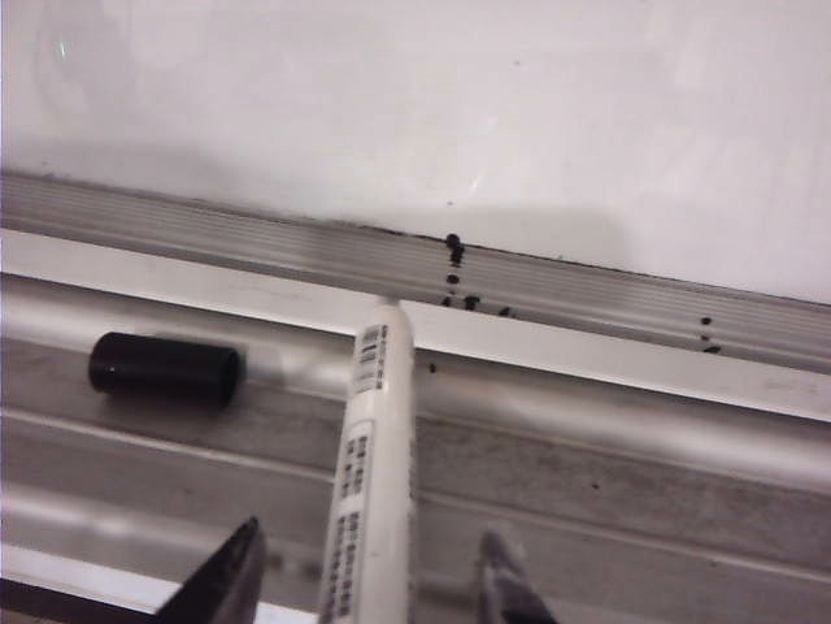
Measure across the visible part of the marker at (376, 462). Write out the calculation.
True span ≈ 1.4 cm
Endpoints: (337, 461), (413, 463)
Span in pixels = √((413 − 337)² + (463 − 461)²) = 76 px
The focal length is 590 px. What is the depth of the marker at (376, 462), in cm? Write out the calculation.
Depth = focal length × true span ÷ span in pixels = 590 × 1.4 ÷ 76 = 10.9 cm
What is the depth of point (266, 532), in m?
0.119
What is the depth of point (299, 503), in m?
0.125
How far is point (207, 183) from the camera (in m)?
0.150
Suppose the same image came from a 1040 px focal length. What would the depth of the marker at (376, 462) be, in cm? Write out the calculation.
Depth = focal length × true span ÷ span in pixels = 1040 × 1.4 ÷ 76 = 19.2 cm
